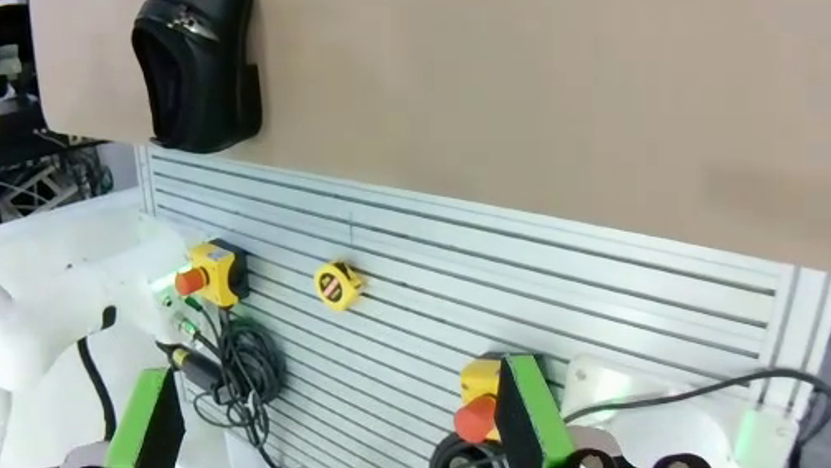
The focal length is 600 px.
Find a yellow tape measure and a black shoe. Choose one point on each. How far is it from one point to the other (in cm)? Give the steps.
Yellow tape measure: at (337, 283), depth ≈ 73.9 cm
Black shoe: at (190, 27), depth ≈ 49.7 cm
Gap in the image plane ≈ 28.5 cm
Depth gap = 73.9 − 49.7 = 24.2 cm
Straight-line distance = √(gap in the image plane² + depth gap²) = √(28.5² + 24.2²) = 37.4 cm
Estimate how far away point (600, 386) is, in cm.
52.3
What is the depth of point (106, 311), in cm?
89.4
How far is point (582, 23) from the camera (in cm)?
33.7
